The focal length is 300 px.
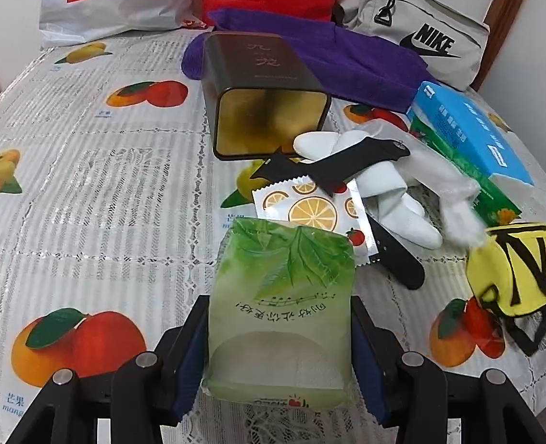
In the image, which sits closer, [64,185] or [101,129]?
[64,185]

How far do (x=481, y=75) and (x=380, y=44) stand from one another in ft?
1.526

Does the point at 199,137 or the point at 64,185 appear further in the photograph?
the point at 199,137

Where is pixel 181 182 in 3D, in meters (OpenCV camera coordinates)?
(-0.063, -0.028, 0.197)

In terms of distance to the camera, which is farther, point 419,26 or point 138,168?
point 419,26

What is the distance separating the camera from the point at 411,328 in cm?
16.0

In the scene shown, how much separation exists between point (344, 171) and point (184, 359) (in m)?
0.140

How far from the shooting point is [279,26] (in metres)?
0.395

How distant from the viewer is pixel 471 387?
0.202ft

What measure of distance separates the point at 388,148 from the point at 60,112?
0.298 m

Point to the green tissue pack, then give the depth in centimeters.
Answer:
(281, 316), 9.9 centimeters

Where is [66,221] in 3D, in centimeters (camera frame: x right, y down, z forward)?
(-13.5, -0.1, 15.9)

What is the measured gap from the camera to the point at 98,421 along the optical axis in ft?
0.324

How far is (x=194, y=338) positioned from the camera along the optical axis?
3.50 inches

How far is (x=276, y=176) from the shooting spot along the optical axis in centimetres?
18.5

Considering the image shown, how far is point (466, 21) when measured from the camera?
0.409 metres

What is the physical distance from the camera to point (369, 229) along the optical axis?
0.170 m

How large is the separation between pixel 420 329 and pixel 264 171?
143mm
